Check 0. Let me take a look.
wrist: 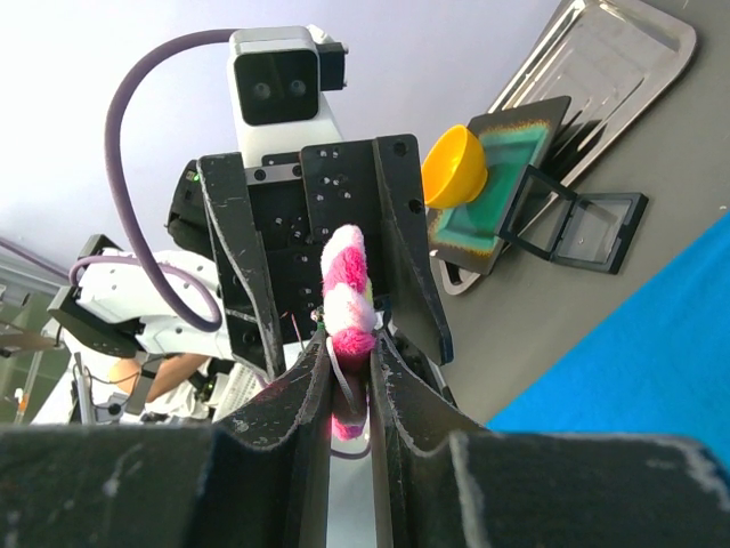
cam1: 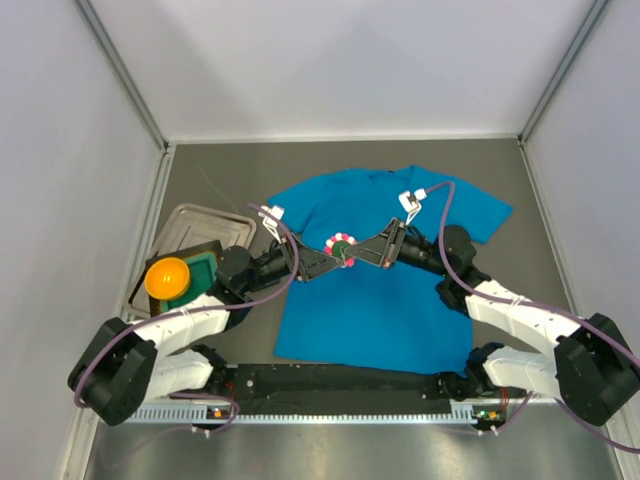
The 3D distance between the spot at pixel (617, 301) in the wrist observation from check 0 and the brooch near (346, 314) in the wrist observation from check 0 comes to 12.1 in.
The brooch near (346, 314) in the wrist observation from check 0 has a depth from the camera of 4.8 in.
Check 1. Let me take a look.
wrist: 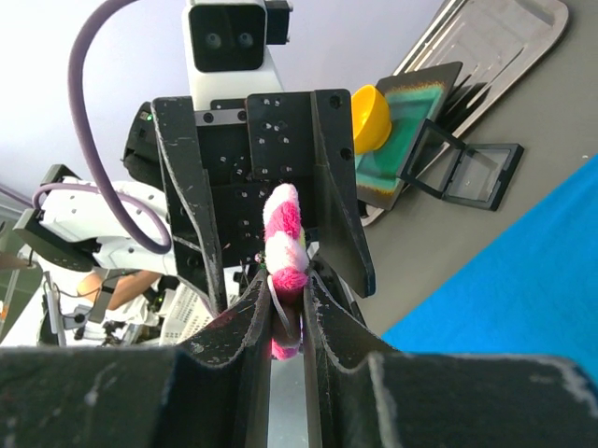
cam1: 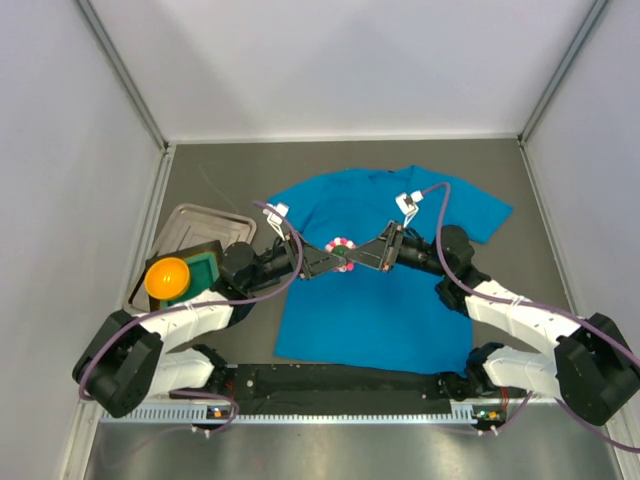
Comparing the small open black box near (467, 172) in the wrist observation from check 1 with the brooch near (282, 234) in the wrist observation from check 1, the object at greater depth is the small open black box.
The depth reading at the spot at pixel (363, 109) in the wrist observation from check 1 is 22.4 in.
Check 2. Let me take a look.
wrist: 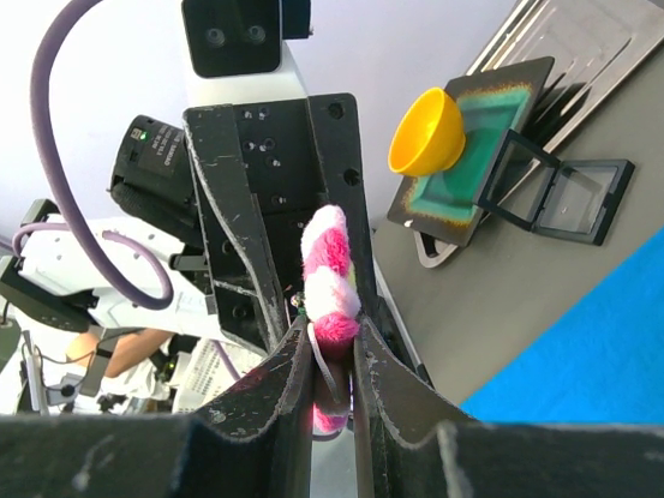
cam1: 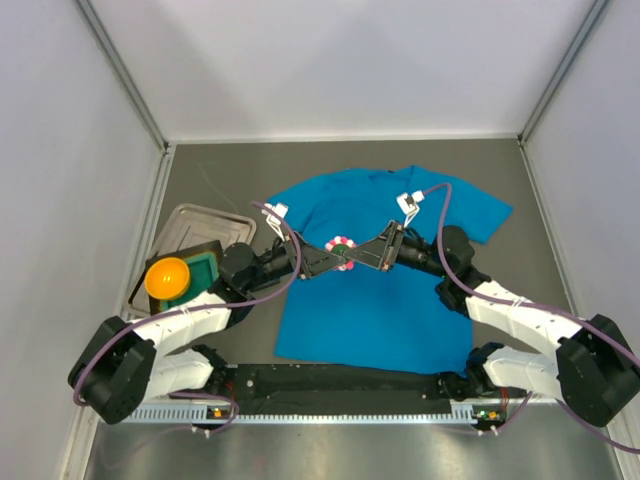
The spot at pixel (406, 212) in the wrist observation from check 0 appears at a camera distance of 8.4 in.
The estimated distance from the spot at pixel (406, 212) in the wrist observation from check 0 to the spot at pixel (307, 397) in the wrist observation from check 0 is 5.4 in.
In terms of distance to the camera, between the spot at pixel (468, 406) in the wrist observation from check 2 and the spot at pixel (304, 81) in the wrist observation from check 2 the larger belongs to the spot at pixel (304, 81) in the wrist observation from check 2.
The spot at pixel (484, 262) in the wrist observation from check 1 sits 13.7 in from the camera.
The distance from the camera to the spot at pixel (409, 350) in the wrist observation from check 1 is 15.2 in.
